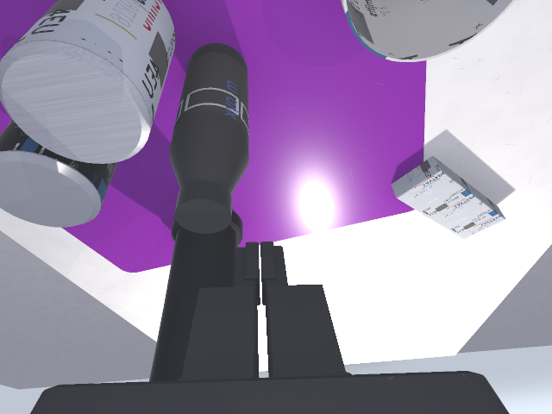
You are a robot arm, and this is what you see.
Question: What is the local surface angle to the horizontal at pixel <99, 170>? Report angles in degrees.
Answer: 90

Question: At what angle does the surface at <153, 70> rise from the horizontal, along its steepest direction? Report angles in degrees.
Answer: 90

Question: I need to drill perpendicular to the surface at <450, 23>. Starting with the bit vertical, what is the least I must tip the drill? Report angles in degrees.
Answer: 86

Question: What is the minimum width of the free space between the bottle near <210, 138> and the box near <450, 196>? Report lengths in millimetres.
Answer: 205

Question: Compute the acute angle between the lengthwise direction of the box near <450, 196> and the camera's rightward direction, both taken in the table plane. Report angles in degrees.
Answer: 39

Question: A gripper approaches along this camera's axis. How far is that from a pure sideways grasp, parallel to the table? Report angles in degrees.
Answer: 40

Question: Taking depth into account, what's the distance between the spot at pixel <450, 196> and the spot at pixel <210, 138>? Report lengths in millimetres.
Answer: 301

